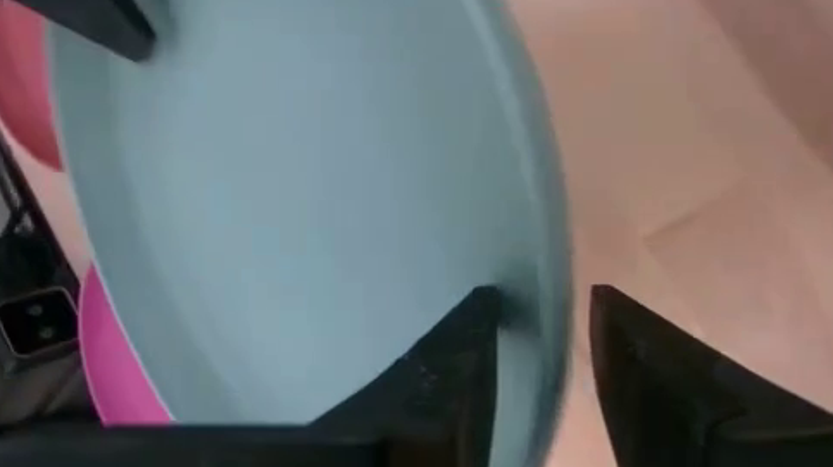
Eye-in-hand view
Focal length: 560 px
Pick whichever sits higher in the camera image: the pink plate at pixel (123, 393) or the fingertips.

The fingertips.

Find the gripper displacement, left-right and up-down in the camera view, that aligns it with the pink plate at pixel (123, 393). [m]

0.271 metres left, 0.198 metres down.

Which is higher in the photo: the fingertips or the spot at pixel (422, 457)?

The fingertips.

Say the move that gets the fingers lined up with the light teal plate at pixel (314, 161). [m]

0.060 metres left, 0.016 metres up.

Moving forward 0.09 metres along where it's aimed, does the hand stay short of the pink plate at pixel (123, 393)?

Yes.

